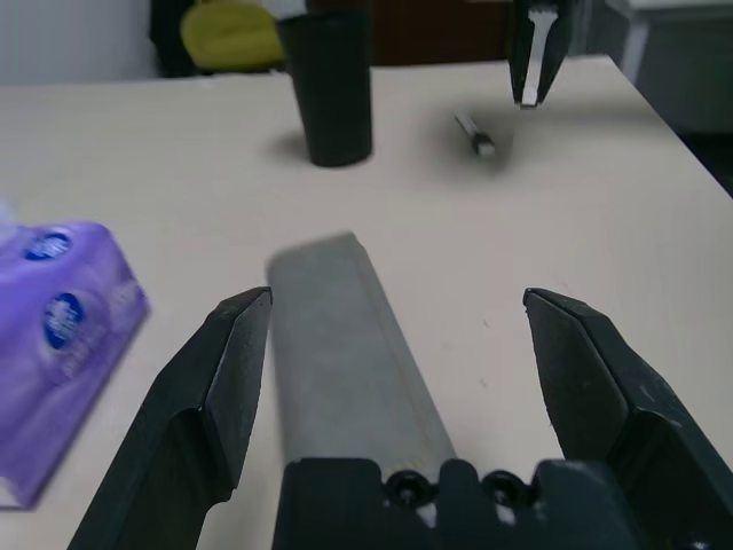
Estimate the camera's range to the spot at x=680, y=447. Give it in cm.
7.0cm.
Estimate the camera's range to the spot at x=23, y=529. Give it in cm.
17.5cm.
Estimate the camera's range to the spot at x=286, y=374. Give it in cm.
20.3cm.
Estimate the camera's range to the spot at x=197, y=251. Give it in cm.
32.9cm.
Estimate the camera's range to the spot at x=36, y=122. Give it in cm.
67.4cm.
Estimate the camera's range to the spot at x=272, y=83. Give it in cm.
71.0cm.
